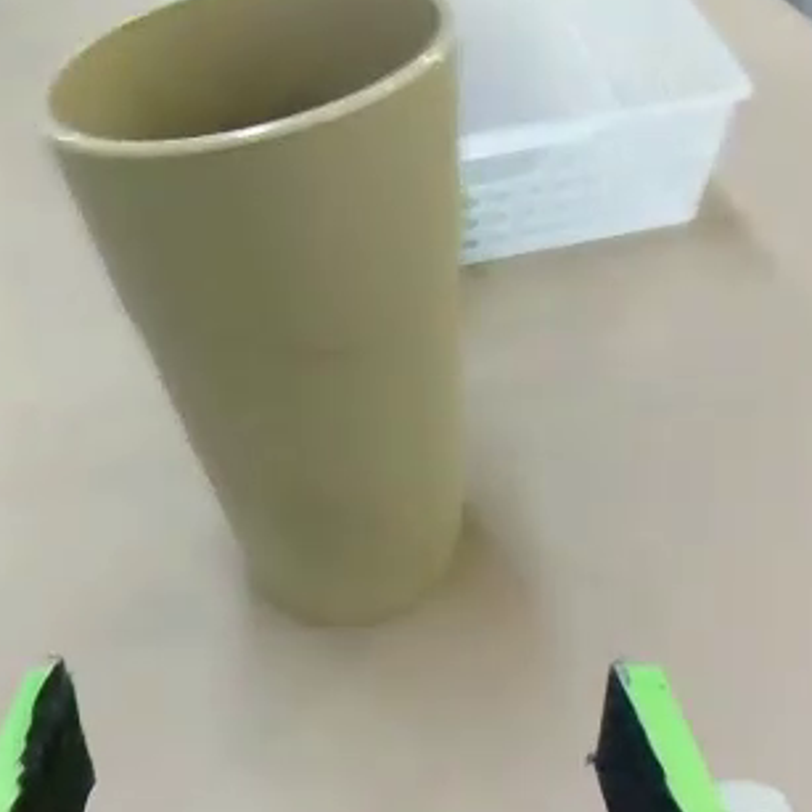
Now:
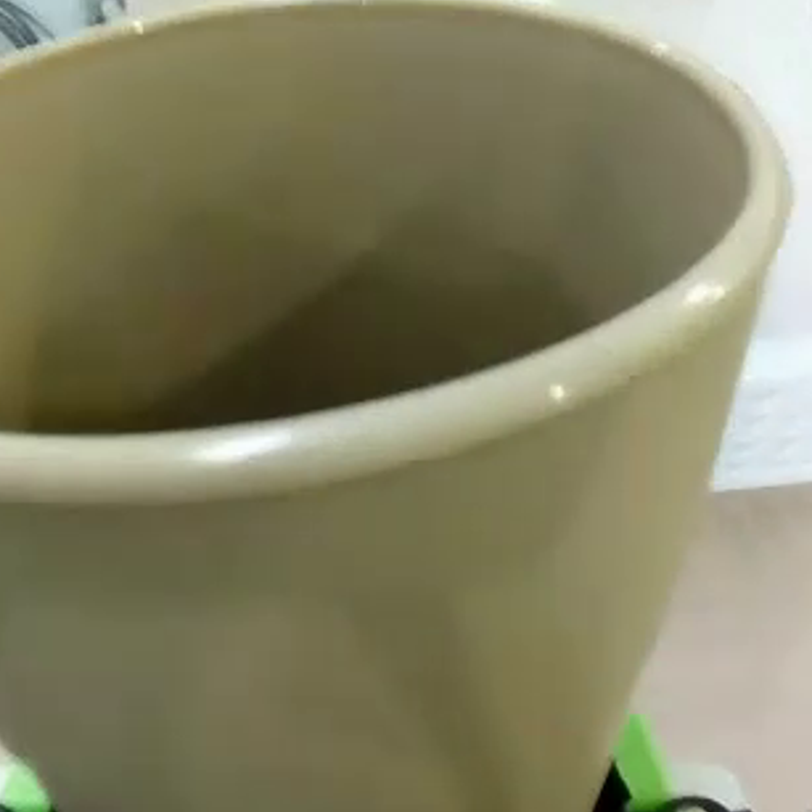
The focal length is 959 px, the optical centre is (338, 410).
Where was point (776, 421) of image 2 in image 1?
[576, 184]
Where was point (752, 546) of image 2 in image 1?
[576, 282]
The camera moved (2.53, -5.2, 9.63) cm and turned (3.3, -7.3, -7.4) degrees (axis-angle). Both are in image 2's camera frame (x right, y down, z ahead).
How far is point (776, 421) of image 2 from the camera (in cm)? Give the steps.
Match in image 1: (576, 184)
Lens distortion: too large to triangulate
Depth: about 23.0 cm
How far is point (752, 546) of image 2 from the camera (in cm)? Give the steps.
Match in image 1: (576, 282)
Lens distortion: too large to triangulate
Depth: about 25.0 cm
